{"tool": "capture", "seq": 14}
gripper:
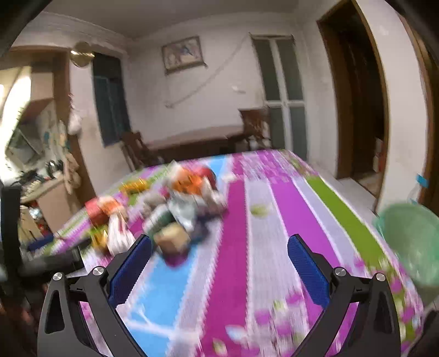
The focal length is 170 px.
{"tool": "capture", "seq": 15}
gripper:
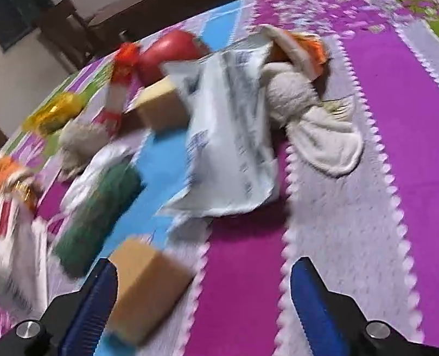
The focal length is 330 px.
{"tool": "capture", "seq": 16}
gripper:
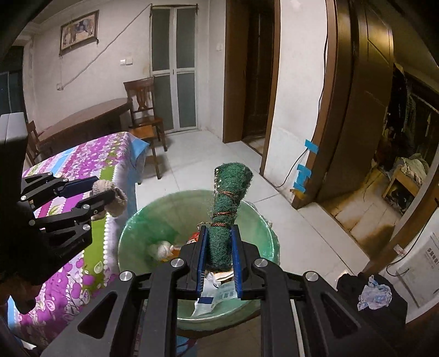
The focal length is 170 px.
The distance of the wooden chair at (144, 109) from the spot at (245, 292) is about 2.47 meters.
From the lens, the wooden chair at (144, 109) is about 1.99 meters away.
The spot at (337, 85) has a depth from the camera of 0.70 meters.
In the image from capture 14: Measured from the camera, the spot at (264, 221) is 0.31 meters away.
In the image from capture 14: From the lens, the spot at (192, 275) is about 0.21 meters away.
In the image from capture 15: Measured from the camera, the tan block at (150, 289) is 0.16 meters away.
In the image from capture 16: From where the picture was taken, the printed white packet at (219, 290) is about 0.25 meters away.
